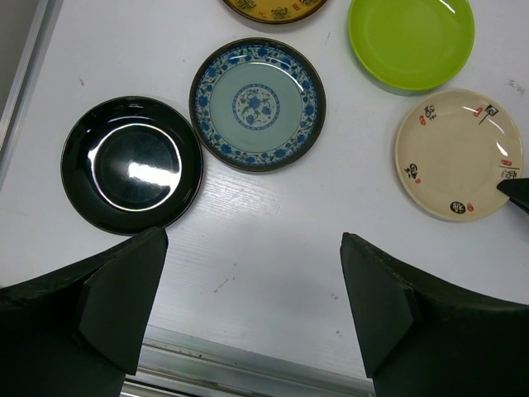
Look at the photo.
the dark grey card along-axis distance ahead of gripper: Dark grey card not visible.
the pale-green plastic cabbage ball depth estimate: Pale-green plastic cabbage ball not visible.
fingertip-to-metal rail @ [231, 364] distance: 27 cm.
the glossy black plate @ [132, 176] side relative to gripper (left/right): Left.
